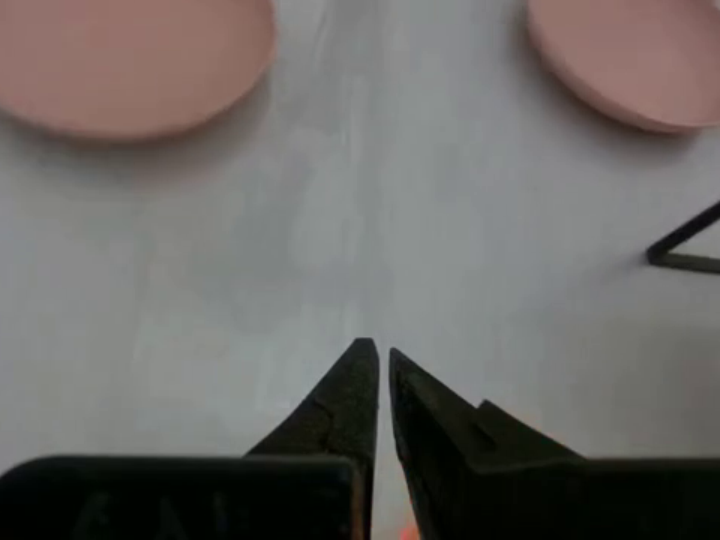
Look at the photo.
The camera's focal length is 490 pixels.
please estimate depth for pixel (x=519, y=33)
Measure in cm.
Roughly 40.5 centimetres.

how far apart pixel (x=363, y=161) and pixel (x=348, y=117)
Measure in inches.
approx 1.4 inches

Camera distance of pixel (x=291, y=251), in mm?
It's roughly 276 millimetres from the lens.

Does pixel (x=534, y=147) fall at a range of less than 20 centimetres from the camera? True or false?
false

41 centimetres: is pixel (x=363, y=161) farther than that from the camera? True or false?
false

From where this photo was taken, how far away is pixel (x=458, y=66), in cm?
It's 37.2 centimetres away.

